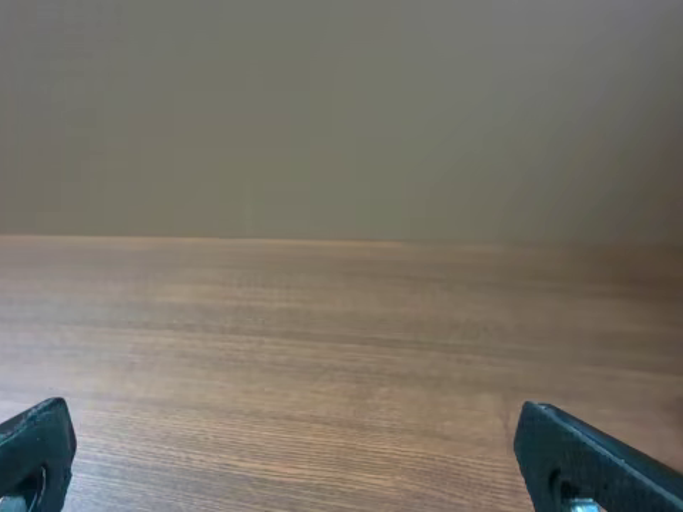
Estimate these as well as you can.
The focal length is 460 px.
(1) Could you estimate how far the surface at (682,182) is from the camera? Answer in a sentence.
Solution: The picture puts the surface at (682,182) at a depth of 55.8 centimetres.
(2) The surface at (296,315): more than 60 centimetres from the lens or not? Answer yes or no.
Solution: no
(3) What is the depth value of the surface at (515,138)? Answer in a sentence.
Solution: The distance between the camera and the surface at (515,138) comes out to 55.6 centimetres.
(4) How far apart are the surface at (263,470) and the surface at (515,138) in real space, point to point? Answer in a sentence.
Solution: The Euclidean distance from the surface at (263,470) to the surface at (515,138) measures 45.5 centimetres.
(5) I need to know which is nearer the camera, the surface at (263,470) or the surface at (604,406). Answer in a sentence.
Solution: Weighing the surface at (263,470) against the surface at (604,406) for camera distance, the nearer is the surface at (263,470).
